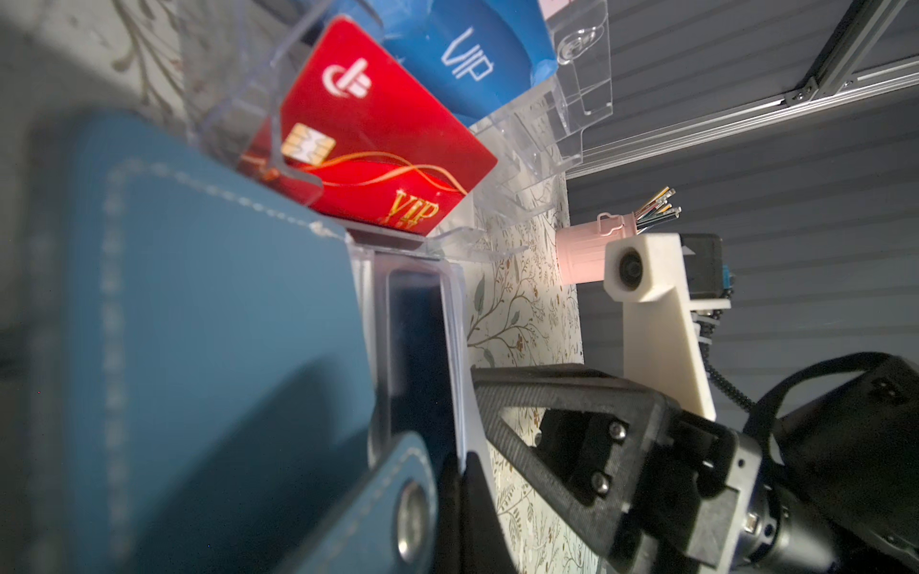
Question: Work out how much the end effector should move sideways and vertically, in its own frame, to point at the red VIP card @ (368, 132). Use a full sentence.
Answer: To line the gripper up with the red VIP card @ (368, 132) in its own frame, it should move 2.3 centimetres to the left and 8.4 centimetres up.

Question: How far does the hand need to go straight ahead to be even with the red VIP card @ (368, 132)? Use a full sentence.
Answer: In the pointing direction, the distance still to close between the jaws and the red VIP card @ (368, 132) is 3.1 centimetres.

